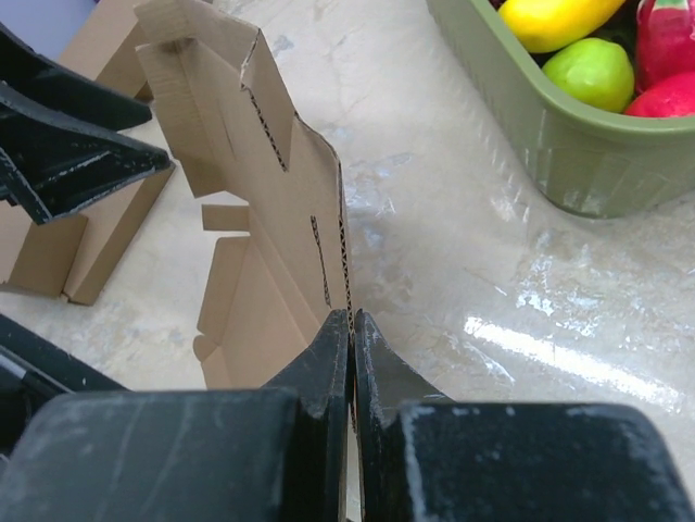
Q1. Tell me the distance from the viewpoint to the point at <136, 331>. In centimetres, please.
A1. 47.7 cm

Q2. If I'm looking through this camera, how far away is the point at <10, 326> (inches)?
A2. 21.3 in

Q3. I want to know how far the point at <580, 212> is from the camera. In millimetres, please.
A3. 347 mm

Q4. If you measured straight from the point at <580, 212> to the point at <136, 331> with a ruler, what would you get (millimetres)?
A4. 465 mm

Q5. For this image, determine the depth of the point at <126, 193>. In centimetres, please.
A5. 50.2 cm

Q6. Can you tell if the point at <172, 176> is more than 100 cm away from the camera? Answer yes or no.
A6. no

